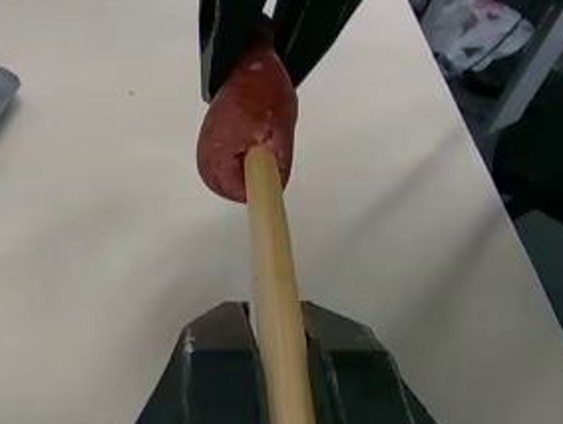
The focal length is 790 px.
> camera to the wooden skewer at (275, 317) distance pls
About 8.5 cm
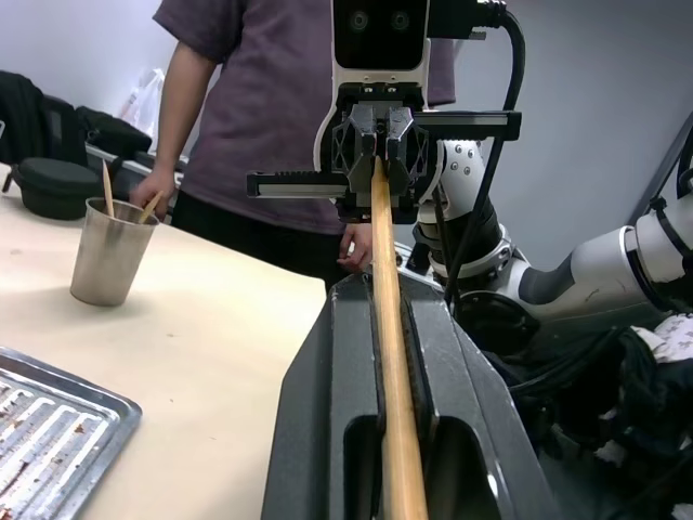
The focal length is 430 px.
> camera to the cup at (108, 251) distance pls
About 38.7 cm
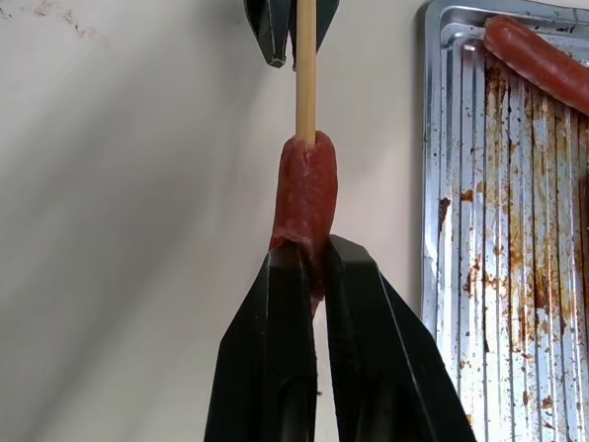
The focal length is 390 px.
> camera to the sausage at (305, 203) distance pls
About 9.0 cm
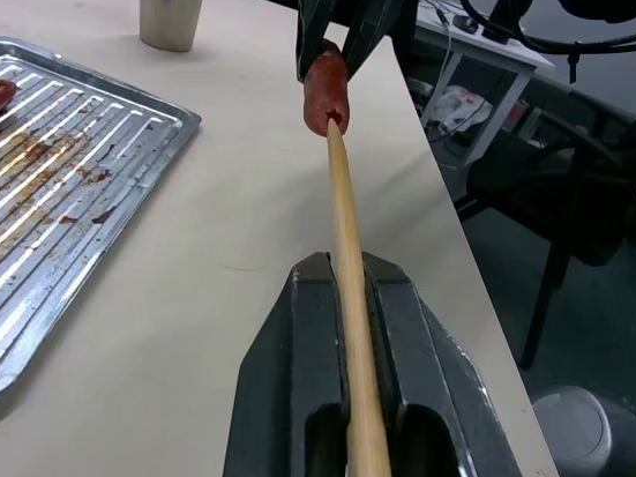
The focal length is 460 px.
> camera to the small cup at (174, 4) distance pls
About 39.1 cm
